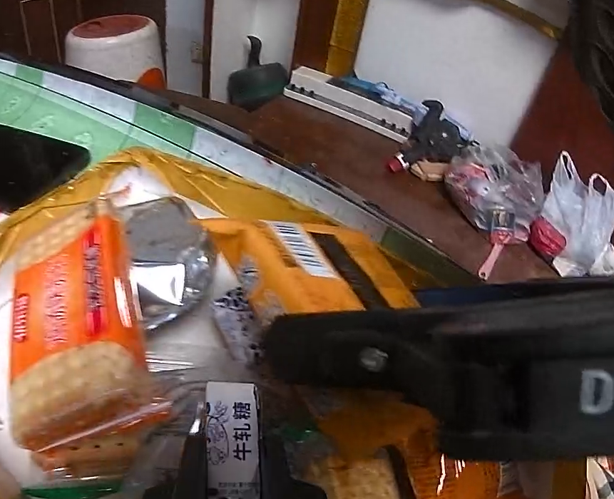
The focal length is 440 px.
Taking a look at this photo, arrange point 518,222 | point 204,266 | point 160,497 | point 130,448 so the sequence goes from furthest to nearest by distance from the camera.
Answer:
point 518,222, point 204,266, point 130,448, point 160,497

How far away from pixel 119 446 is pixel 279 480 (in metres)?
0.076

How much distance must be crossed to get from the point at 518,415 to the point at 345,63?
129.8 cm

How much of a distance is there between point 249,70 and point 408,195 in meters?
0.687

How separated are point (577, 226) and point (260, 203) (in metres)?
0.964

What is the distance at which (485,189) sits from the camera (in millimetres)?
967

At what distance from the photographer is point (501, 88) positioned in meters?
1.078

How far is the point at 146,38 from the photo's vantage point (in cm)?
110.1

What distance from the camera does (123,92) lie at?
0.300 meters

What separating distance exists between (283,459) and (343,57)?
1273 millimetres

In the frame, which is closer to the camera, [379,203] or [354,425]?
[354,425]

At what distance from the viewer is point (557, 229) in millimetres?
932

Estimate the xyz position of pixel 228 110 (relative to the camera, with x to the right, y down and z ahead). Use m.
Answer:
(-0.157, -0.301, 0.899)

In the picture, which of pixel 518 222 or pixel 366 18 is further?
pixel 366 18

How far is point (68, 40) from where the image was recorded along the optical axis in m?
1.029

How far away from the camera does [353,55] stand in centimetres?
119.1

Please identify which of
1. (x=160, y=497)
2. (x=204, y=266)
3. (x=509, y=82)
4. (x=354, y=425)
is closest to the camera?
(x=160, y=497)

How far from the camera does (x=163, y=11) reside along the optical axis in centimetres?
146.7

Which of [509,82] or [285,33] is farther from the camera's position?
[285,33]

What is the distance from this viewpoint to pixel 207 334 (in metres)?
0.192

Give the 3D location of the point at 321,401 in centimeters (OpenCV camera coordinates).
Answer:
(0.5, 4.1, 11.3)

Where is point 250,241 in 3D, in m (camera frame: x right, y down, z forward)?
(-0.018, -0.003, 0.138)

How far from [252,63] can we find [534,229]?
0.997 m
